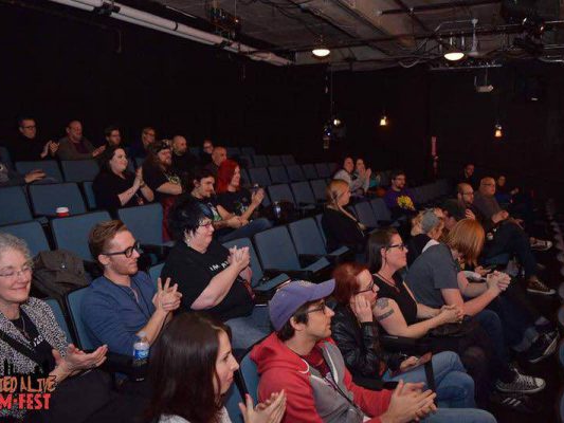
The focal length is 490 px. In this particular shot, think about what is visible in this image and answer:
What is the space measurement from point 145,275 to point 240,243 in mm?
1053

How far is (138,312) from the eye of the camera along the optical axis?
2315 millimetres

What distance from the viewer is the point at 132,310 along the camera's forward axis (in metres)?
2.29

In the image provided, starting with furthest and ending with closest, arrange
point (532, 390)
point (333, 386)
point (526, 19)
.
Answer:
point (526, 19)
point (532, 390)
point (333, 386)

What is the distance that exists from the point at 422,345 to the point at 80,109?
5.98 m

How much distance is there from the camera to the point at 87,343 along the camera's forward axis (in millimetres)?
2249

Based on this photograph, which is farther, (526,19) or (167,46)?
(167,46)

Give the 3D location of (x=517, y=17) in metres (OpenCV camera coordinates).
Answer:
(2.76, -2.27, 5.67)

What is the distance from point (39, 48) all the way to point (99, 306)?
17.0ft

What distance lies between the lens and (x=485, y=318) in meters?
3.30

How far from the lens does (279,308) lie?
1.86m

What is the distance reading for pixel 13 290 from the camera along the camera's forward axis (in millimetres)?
1856

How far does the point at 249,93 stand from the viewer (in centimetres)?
1049

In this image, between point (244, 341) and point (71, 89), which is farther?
point (71, 89)

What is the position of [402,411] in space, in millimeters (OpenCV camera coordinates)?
(476, 792, 1914)

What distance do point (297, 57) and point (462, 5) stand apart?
5108 millimetres

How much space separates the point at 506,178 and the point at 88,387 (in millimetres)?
11361

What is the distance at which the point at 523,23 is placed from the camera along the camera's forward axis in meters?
5.89

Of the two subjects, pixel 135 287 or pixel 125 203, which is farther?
pixel 125 203

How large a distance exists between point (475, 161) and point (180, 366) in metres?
11.6

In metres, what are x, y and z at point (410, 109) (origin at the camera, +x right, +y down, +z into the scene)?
(3.19, -2.55, 12.08)

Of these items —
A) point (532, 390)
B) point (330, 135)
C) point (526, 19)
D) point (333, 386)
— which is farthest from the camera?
point (330, 135)

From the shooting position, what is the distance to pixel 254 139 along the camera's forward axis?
11.0 meters
